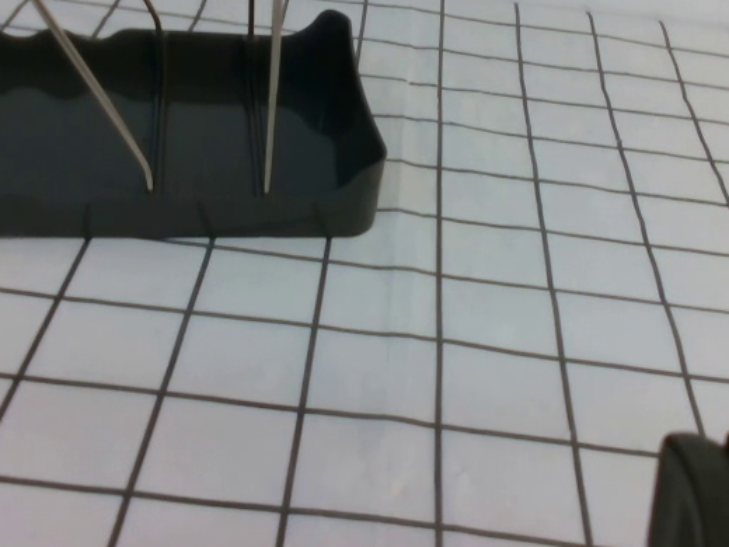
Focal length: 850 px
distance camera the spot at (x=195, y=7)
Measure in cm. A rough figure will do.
about 51 cm
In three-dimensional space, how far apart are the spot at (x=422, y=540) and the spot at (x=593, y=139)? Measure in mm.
about 261 mm
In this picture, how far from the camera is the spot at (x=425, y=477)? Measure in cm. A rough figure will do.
about 29 cm
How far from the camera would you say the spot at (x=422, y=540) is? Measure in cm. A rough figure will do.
about 27 cm
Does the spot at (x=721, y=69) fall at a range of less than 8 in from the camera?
nope
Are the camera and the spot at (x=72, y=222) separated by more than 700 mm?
nope
